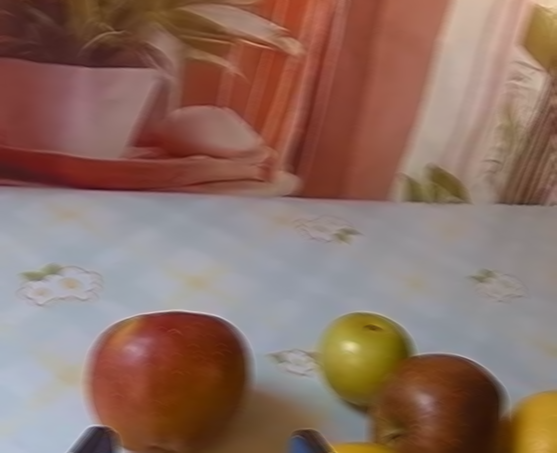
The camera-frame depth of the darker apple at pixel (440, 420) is 9.3 inches.
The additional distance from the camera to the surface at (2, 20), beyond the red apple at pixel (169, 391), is 8.2 inches.
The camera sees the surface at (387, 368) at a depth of 11.2 inches.
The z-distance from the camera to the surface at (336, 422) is 11.6 inches.
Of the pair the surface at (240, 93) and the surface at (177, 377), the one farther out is the surface at (240, 93).
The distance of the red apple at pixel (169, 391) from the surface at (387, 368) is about 4.3 inches.
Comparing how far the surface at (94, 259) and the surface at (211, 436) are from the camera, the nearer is the surface at (211, 436).
